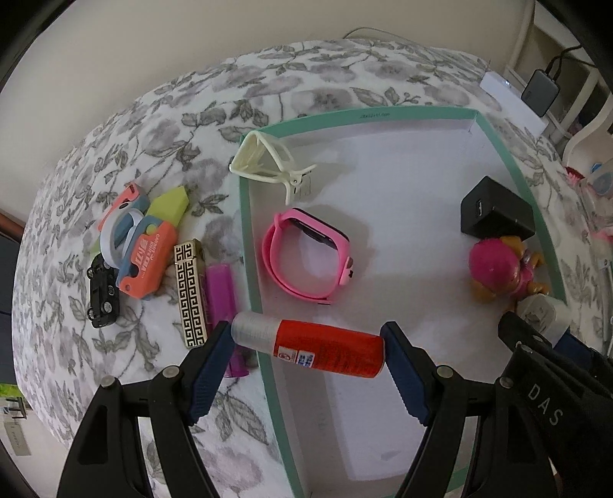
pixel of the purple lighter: (221, 298)
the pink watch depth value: 6.4 inches
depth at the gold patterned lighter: 6.1 inches
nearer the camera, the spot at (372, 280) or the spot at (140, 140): The spot at (372, 280)
